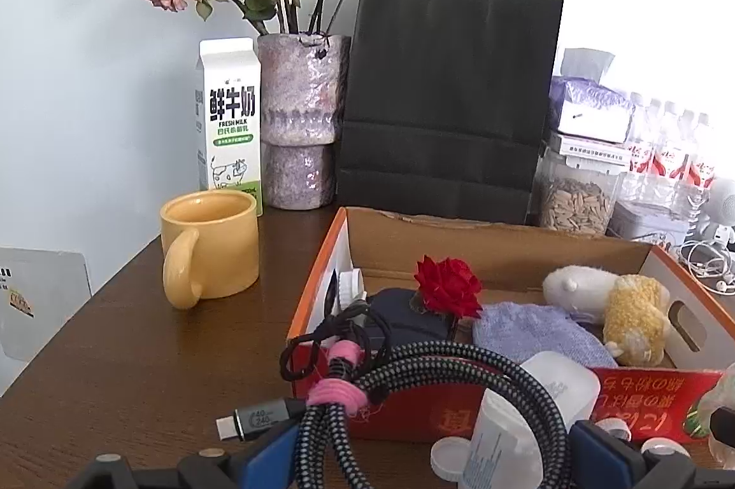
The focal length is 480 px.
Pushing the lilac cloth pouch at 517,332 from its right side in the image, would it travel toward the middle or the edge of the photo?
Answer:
The middle
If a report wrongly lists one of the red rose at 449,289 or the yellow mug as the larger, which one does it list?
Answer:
The red rose
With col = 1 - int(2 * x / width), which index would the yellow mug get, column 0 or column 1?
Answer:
Column 1
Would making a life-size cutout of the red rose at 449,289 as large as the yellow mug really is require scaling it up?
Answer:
Yes
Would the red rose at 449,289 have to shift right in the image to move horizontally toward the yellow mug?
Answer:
No
